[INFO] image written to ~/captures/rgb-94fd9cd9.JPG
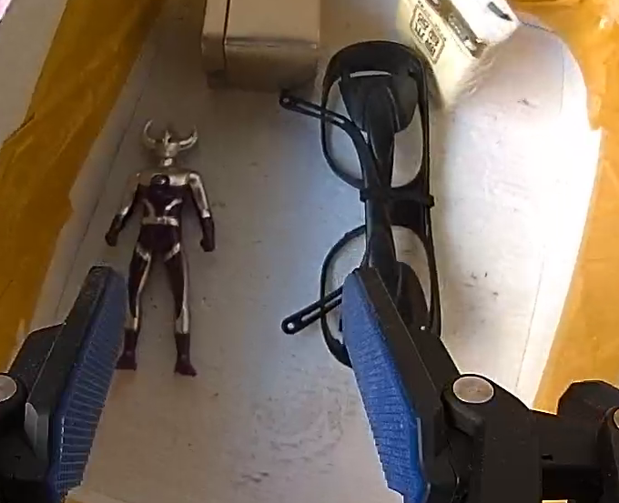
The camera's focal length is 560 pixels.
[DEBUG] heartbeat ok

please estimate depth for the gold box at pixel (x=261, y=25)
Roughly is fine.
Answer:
225 mm
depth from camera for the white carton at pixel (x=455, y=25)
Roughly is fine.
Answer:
214 mm
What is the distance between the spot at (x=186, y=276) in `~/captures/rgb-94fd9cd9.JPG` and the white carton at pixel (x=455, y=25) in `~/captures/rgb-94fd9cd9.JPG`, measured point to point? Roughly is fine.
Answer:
158 mm
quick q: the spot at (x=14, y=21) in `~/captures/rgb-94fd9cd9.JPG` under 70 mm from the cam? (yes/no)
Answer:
no
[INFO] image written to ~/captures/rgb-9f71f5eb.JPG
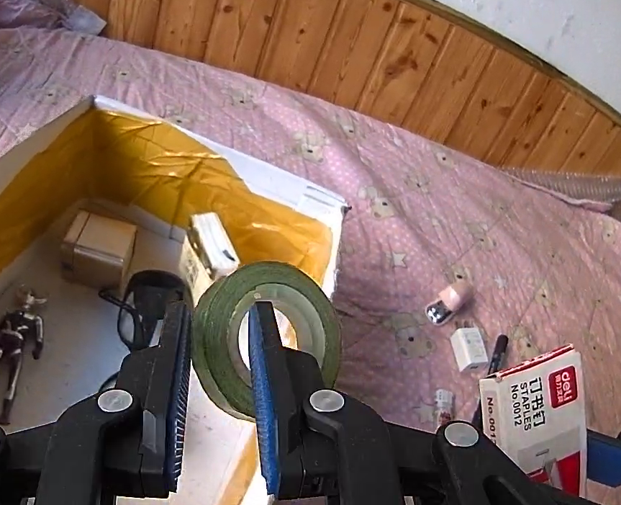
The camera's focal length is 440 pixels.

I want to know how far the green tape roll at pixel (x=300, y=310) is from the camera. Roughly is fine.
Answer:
135 mm
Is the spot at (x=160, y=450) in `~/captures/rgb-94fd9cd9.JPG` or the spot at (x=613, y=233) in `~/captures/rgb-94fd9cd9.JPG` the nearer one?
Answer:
the spot at (x=613, y=233) in `~/captures/rgb-94fd9cd9.JPG`
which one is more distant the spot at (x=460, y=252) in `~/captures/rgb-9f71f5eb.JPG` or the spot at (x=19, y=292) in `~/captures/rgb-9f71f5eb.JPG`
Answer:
the spot at (x=460, y=252) in `~/captures/rgb-9f71f5eb.JPG`
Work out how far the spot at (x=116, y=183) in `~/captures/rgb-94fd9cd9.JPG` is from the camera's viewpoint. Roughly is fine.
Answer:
247 mm
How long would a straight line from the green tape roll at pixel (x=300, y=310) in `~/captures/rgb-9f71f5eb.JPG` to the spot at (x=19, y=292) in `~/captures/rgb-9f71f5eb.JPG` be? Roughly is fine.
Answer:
270 mm
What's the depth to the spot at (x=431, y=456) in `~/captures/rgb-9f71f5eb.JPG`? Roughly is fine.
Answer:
75 mm
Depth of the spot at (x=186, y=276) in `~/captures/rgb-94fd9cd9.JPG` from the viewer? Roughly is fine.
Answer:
244 mm
